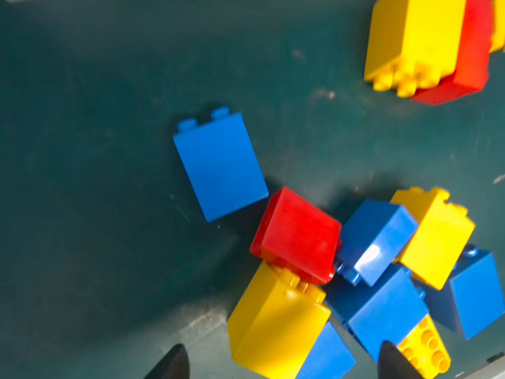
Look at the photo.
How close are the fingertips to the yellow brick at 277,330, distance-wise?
Approximately 2.3 cm.
